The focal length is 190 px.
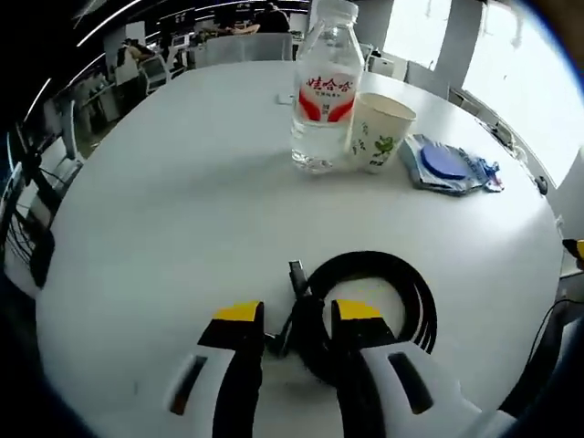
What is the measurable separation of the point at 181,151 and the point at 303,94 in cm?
18.6

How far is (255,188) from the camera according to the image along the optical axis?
184mm

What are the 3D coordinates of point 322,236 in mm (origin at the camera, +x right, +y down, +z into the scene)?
(21, 16, 158)

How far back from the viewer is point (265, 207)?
17.1 centimetres

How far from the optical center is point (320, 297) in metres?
0.121

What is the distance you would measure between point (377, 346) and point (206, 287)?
0.119m

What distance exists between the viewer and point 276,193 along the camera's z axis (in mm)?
182

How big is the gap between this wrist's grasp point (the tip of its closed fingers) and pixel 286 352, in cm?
4.4

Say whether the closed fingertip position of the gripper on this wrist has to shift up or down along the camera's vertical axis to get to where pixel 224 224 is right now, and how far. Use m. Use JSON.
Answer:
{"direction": "up", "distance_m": 0.044}

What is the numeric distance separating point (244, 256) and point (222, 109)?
0.966ft

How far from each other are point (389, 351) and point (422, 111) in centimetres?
62.2

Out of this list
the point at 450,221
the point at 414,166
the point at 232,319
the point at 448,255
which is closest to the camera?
the point at 232,319

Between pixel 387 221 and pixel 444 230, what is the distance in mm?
80

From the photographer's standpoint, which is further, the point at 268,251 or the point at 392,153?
the point at 392,153

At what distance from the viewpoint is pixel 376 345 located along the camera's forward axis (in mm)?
61

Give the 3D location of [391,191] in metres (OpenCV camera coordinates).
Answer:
(0.106, -0.029, 0.197)

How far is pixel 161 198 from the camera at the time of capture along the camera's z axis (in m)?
0.170

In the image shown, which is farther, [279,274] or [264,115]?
[264,115]

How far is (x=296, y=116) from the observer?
0.154 meters

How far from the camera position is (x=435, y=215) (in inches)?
7.18

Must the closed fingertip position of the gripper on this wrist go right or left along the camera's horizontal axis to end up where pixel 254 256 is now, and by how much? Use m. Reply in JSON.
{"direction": "left", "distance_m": 0.031}

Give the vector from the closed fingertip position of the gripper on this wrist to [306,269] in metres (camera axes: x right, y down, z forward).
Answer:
(0.009, -0.011, 0.016)

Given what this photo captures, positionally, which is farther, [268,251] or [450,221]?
[450,221]

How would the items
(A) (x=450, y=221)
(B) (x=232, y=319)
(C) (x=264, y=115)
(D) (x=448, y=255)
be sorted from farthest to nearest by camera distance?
(C) (x=264, y=115), (A) (x=450, y=221), (D) (x=448, y=255), (B) (x=232, y=319)

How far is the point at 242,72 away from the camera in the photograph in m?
0.489

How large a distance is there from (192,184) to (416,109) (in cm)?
59.7

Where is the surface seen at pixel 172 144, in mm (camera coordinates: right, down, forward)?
(-188, -108, 229)
